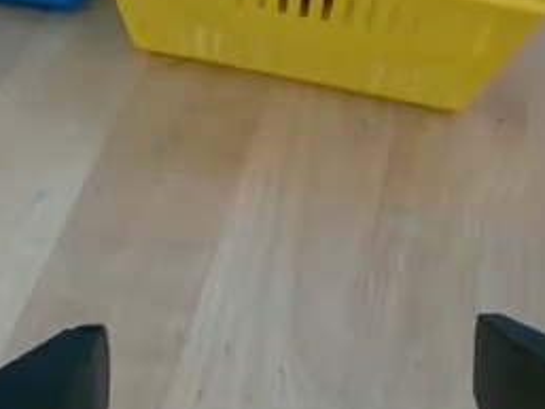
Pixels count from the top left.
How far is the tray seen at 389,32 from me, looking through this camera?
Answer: 22.6 cm
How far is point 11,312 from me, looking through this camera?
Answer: 19.1 cm
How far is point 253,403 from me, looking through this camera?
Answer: 18.2 cm
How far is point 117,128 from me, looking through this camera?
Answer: 23.6 cm
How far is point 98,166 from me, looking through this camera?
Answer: 22.5 cm
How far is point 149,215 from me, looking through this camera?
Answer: 21.5 cm
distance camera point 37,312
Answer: 19.2 cm
